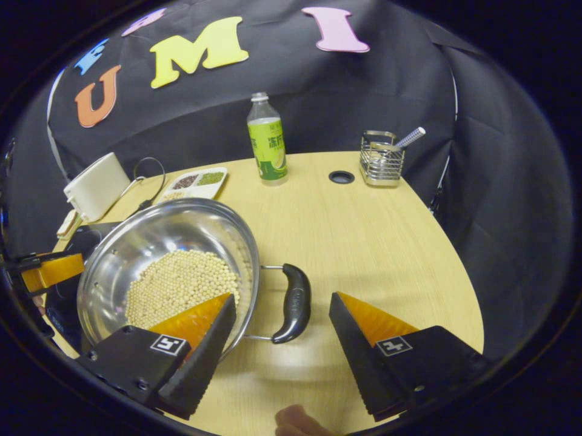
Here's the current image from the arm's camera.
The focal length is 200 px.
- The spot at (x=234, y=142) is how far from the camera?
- Around 60.1 cm.
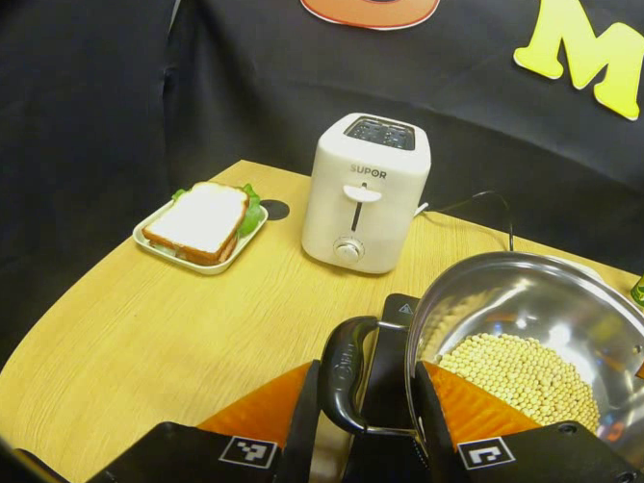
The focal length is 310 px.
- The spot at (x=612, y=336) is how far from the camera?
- Around 19.3 cm.
